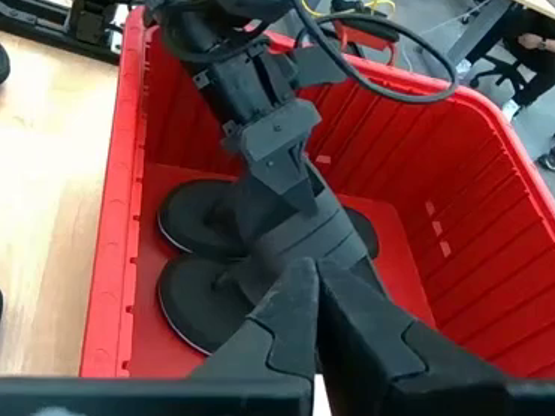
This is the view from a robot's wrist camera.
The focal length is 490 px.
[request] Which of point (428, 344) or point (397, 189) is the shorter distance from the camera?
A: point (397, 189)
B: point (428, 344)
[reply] B
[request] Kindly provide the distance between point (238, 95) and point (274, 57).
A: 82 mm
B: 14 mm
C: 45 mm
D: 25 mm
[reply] C
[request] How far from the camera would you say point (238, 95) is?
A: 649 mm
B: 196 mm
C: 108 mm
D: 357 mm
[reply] D
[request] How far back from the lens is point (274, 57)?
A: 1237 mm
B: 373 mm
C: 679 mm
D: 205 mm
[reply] B
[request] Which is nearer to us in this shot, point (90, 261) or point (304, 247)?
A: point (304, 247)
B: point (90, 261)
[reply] A
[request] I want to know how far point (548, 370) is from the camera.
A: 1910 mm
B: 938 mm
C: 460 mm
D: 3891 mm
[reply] C
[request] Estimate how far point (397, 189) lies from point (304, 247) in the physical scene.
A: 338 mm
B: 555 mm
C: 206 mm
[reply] A
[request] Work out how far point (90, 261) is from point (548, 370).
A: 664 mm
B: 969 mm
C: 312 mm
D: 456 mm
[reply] D
